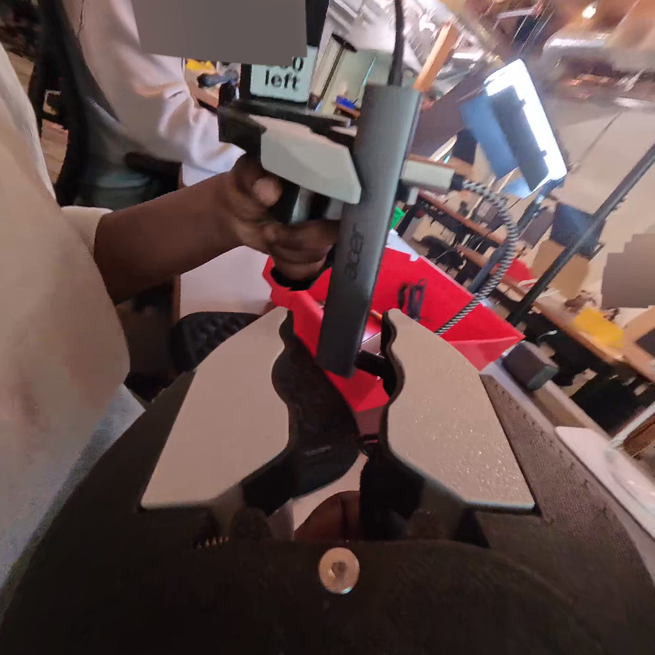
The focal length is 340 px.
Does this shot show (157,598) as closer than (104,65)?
Yes

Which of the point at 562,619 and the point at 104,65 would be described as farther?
the point at 104,65

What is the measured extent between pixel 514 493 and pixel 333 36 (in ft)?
20.671

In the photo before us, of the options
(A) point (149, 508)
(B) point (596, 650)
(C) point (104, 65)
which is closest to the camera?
(B) point (596, 650)

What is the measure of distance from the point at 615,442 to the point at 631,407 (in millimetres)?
1593

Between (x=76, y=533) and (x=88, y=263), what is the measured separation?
0.179 metres

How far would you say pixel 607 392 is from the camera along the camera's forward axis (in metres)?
1.836

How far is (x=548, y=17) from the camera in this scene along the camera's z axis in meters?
4.021

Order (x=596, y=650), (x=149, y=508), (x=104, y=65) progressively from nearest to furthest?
1. (x=596, y=650)
2. (x=149, y=508)
3. (x=104, y=65)

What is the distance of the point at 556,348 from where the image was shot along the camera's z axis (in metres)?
1.780

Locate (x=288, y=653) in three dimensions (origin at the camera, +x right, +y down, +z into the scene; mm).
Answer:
(-5, 40, 42)

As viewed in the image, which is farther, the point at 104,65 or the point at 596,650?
the point at 104,65

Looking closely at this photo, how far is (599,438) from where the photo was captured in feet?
1.904

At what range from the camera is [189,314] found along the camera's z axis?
337 mm

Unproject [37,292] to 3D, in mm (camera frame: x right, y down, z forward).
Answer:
(-124, -15, 152)

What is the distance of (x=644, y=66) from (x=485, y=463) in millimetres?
4678

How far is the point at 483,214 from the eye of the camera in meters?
3.716

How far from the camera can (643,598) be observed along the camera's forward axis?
49mm

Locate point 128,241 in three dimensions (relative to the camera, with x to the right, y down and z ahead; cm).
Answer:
(-16.3, -7.1, 29.1)

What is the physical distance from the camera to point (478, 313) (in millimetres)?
507

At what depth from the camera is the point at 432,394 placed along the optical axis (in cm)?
8.6

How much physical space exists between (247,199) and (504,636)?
9.05 inches

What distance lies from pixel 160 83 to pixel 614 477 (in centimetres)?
102.8
